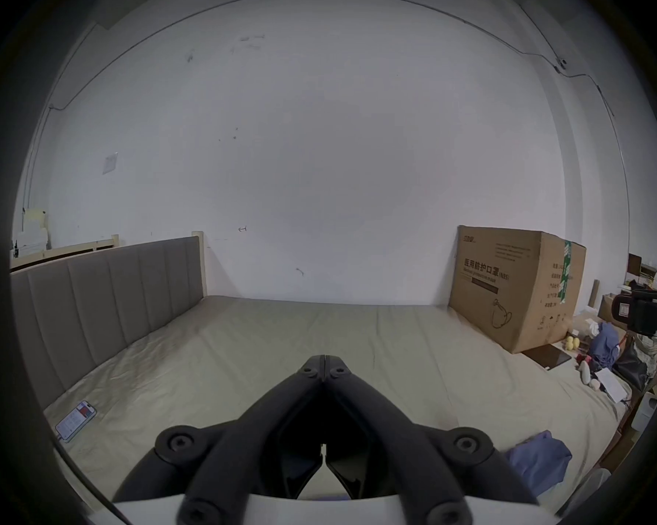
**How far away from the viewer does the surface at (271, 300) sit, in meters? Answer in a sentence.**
The surface at (271, 300) is at a depth of 1.115 meters.

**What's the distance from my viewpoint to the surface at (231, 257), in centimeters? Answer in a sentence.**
From the viewpoint of this photo, the surface at (231, 257) is 110.9 centimeters away.

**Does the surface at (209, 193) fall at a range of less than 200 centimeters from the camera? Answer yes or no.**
Yes

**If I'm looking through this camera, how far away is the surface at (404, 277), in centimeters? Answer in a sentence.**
The distance from the camera to the surface at (404, 277) is 114.0 centimeters.

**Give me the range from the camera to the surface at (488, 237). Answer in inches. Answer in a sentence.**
The camera sees the surface at (488, 237) at a depth of 32.7 inches.

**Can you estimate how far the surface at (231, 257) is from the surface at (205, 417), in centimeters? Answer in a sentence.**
The surface at (231, 257) lies at a distance from the surface at (205, 417) of about 91.0 centimeters.

